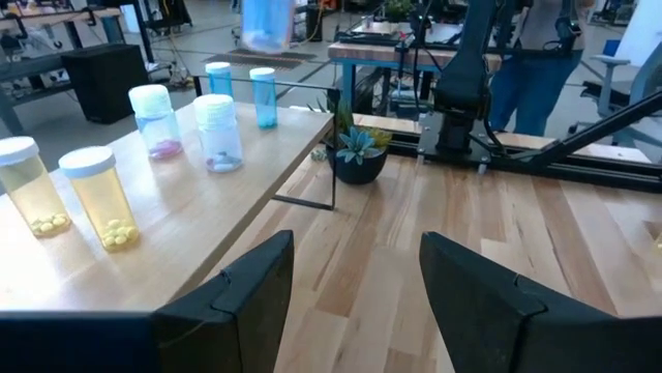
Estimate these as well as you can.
TCP delta to the yellow medicine bottle at (88, 162) (cm; positive means right and down and forward)	-15, -1, +8
